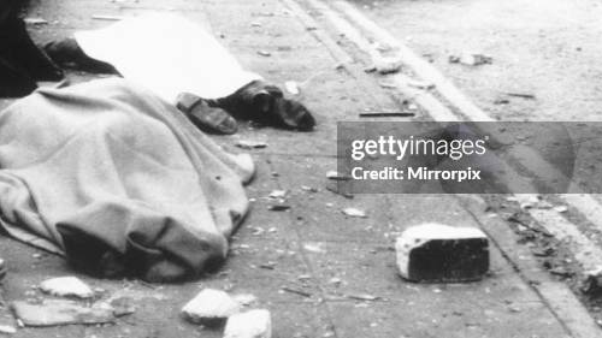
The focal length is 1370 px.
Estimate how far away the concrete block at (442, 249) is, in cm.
507.4
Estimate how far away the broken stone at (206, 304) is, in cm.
454.7
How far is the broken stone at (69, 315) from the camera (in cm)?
454.3
